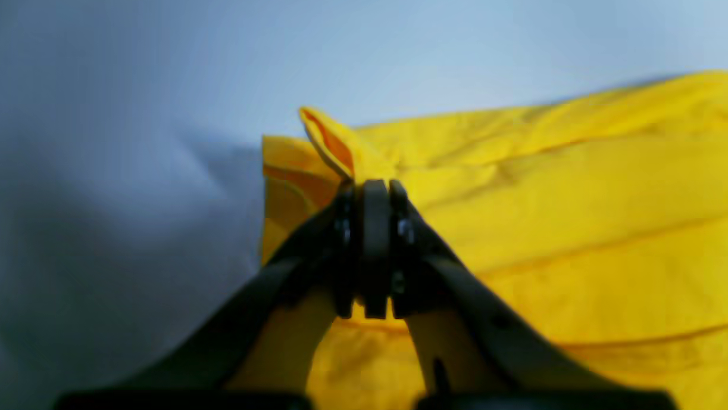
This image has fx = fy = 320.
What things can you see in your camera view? Yellow fabric, a black gripper, a pale bluish-grey surface
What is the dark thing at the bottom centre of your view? It looks like my own black gripper, with its two fingers close together.
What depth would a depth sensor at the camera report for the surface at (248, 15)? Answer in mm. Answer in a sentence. It's 226 millimetres away.
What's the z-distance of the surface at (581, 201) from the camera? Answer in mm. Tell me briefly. Estimated at 178 millimetres.
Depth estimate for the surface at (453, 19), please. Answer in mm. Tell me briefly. Somewhere near 211 millimetres.
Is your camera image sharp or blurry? Somewhat blurry
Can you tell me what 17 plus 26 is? 17 plus 26 is 43.
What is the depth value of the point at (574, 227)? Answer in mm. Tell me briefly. 177 millimetres from the camera.
